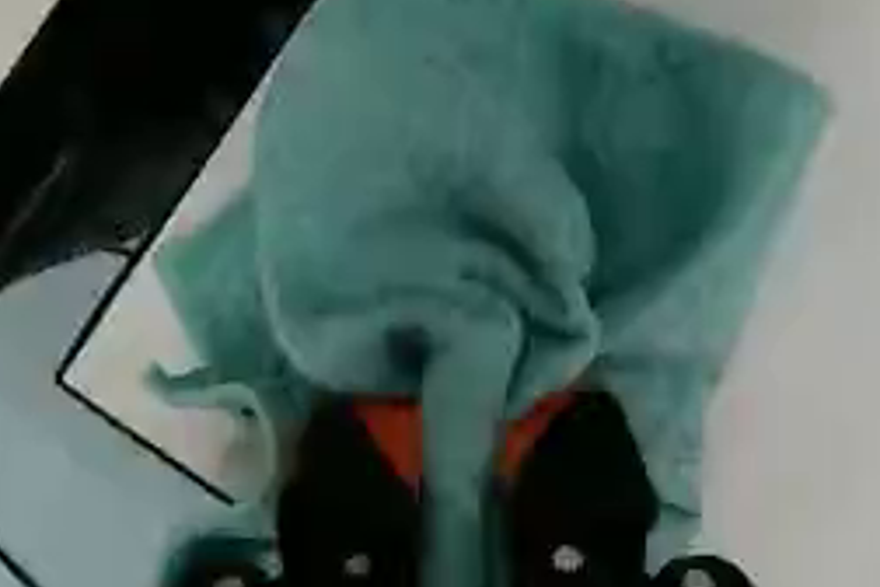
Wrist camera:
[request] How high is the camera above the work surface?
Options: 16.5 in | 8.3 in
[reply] 8.3 in
